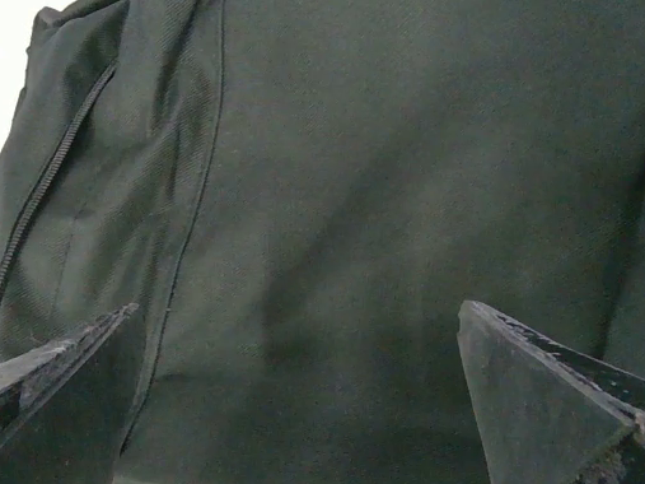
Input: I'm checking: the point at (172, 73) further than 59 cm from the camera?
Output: No.
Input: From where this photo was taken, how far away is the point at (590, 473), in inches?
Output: 3.2 in.
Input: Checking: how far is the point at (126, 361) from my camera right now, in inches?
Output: 5.2 in.
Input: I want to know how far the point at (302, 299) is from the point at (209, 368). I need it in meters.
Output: 0.048 m.
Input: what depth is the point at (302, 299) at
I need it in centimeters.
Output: 21.3 cm.
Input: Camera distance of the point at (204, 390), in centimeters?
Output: 21.8 cm.
